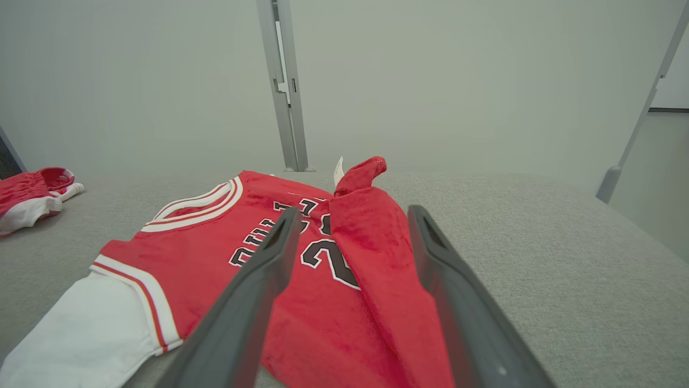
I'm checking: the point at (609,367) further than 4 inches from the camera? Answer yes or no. yes
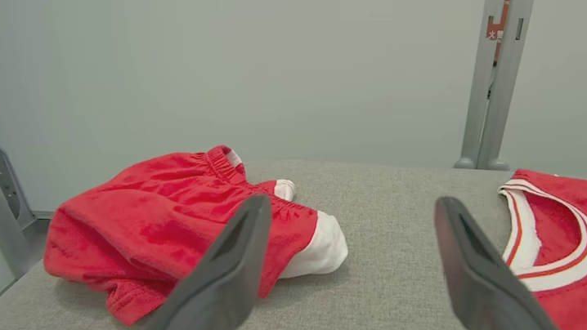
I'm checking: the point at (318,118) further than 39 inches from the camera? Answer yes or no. no
